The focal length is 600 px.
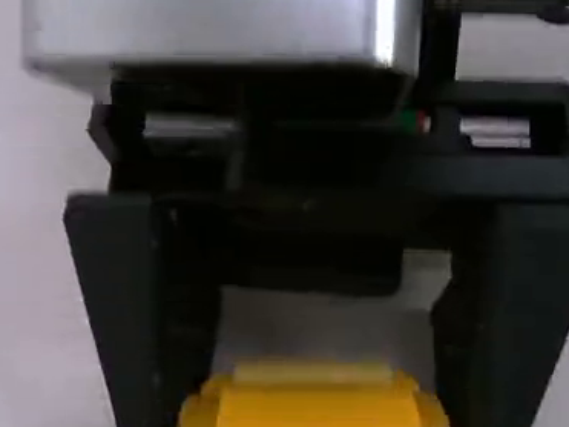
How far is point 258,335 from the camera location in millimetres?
170

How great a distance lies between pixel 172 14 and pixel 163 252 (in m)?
0.06

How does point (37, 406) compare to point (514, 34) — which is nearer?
point (37, 406)

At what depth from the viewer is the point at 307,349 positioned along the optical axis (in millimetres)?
166

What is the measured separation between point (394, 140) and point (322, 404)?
51 mm

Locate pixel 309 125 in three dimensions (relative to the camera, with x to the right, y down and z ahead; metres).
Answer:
(0.005, -0.017, 0.116)

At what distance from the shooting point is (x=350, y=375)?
0.366 feet

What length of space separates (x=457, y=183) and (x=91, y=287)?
7.2 centimetres

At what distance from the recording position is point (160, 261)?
115 millimetres

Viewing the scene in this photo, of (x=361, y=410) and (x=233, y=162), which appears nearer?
(x=361, y=410)

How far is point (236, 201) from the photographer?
0.12 m

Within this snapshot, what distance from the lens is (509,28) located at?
0.890ft

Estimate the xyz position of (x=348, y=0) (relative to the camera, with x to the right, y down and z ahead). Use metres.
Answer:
(0.007, -0.021, 0.062)

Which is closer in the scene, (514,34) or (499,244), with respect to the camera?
(499,244)

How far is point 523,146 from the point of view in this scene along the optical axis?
12.1 cm

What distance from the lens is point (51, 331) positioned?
0.572ft

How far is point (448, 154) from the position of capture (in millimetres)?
113

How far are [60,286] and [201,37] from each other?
0.14 meters

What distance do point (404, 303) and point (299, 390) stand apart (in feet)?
0.26

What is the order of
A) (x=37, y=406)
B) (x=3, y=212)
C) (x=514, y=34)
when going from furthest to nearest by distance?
(x=514, y=34)
(x=3, y=212)
(x=37, y=406)

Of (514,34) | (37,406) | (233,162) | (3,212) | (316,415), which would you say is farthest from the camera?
(514,34)

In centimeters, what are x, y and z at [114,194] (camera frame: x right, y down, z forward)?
(-3.3, -0.4, 11.8)
